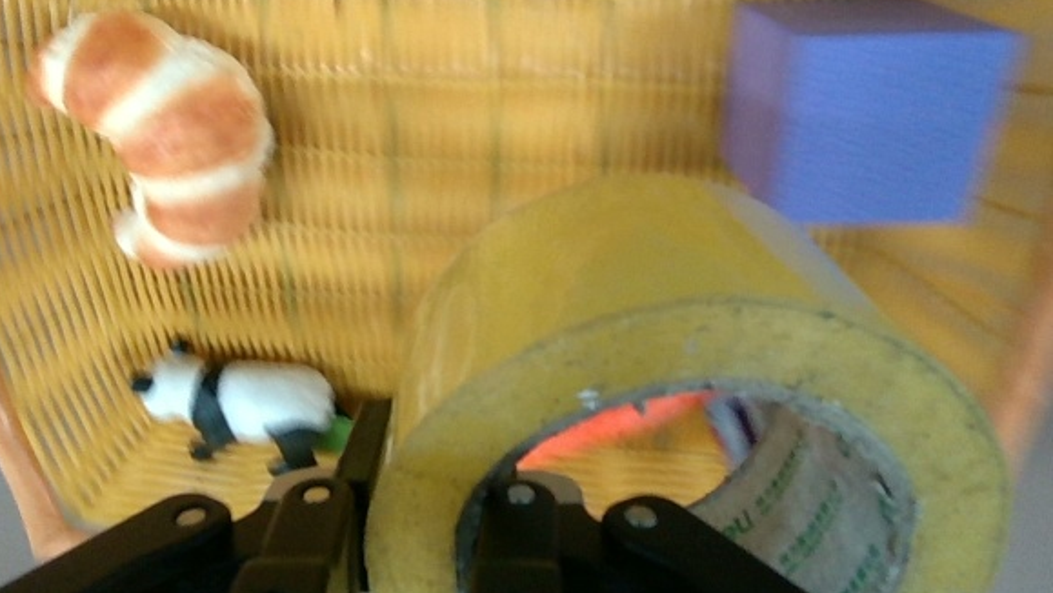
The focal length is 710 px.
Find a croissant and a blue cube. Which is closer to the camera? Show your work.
Croissant: pixel (177, 108), depth ≈ 23.4 cm
Blue cube: pixel (864, 102), depth ≈ 20.5 cm
Depths: 20.5 < 23.4
Closer: blue cube
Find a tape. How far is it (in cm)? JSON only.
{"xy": [622, 290], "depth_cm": 10.5}
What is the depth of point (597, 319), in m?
0.10
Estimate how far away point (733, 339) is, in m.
0.10
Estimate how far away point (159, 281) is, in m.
0.32
